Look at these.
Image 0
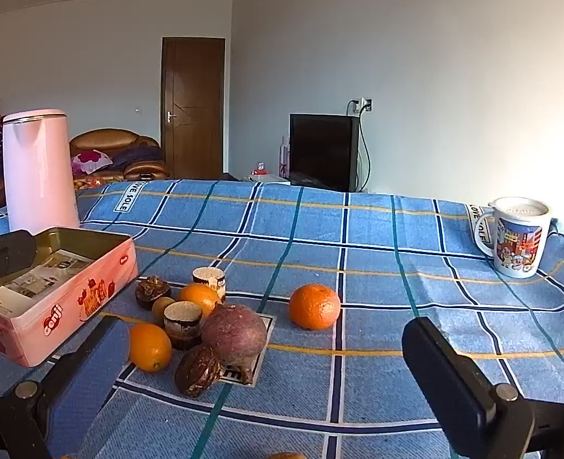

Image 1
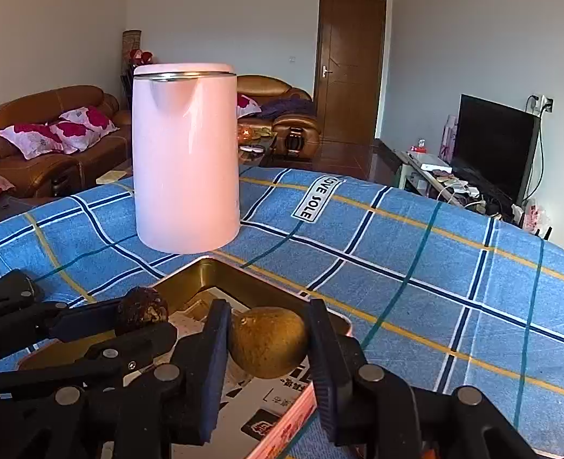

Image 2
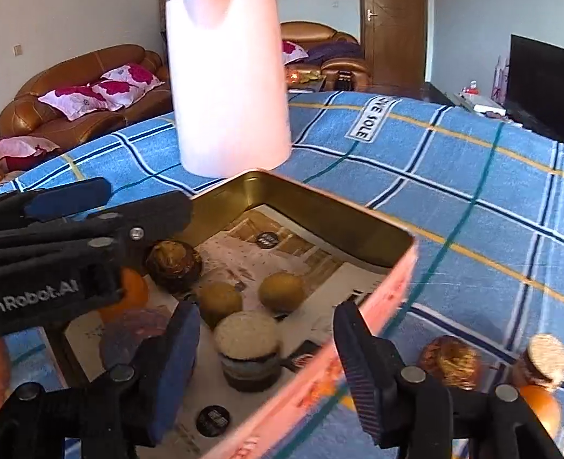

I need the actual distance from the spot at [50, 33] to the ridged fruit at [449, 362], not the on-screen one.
3.356 m

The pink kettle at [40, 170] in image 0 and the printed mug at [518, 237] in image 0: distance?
0.707 m

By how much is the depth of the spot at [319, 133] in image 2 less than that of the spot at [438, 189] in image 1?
1.311 m

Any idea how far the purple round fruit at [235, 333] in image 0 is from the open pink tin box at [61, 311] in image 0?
0.160 m

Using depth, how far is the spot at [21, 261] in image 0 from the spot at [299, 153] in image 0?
2.202 m

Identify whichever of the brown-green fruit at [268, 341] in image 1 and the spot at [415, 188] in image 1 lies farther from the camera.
the spot at [415, 188] in image 1

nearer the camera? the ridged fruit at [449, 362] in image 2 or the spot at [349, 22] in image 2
the ridged fruit at [449, 362] in image 2

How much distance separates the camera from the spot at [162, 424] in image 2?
0.068 m

